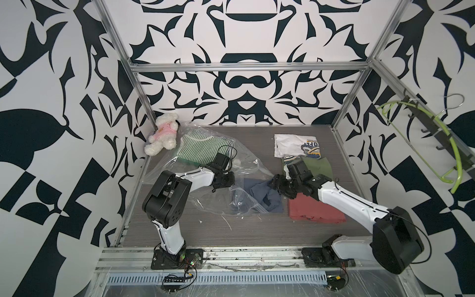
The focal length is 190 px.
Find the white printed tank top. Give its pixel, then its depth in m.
(285, 144), 1.110 m
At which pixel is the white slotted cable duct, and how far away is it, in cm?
(294, 278), 71.7 cm
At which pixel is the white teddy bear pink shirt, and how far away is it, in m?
(165, 136), 1.044 m
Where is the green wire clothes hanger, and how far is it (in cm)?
(457, 187), 53.6 cm
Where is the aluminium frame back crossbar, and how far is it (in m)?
(248, 66), 0.976 m
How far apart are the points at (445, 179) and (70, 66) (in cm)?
123.7
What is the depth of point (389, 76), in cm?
80.4
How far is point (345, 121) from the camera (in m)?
1.17
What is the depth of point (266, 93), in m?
1.09
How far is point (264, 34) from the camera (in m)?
0.84
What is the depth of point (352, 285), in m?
0.70
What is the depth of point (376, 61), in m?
0.89
